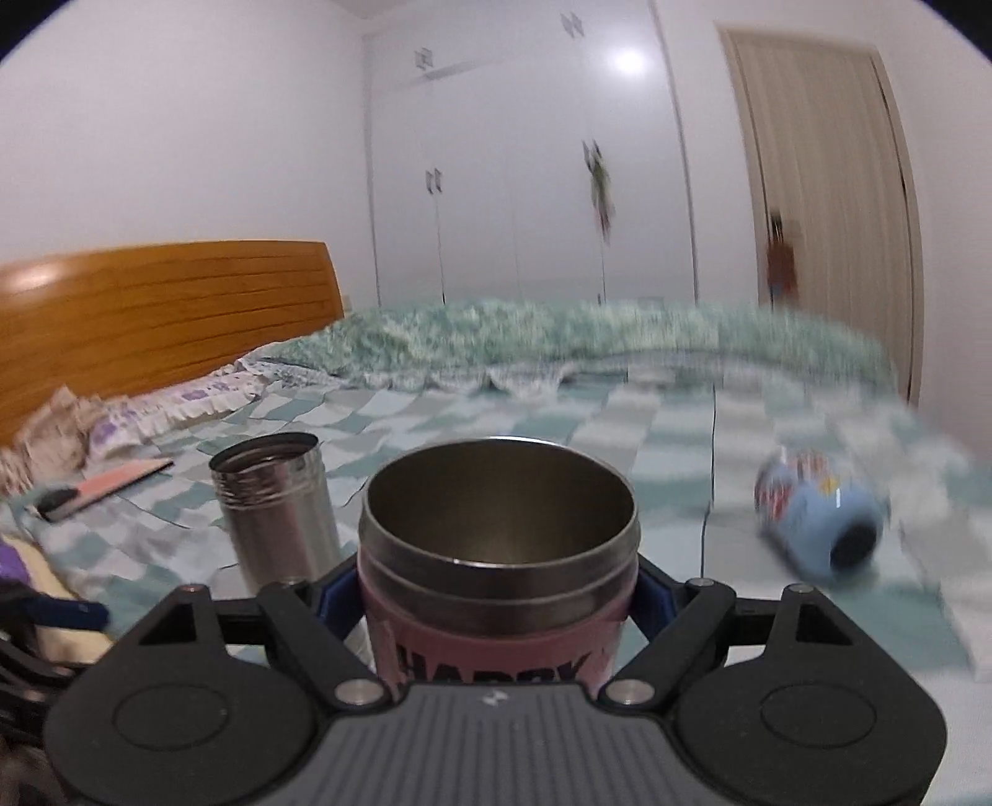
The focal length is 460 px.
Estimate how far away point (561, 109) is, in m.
1.802
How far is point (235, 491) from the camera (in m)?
0.198
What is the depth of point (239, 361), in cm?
120.9
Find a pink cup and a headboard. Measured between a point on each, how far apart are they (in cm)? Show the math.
Pink cup: pixel (494, 530), depth ≈ 14.6 cm
Headboard: pixel (136, 320), depth ≈ 112.4 cm
Difference in the image plane ≈ 126.8 cm
Depth difference = 112.4 - 14.6 = 97.8 cm
Total distance = √(difference in the image plane² + depth difference²) = √(126.8² + 97.8²) = 160.1 cm
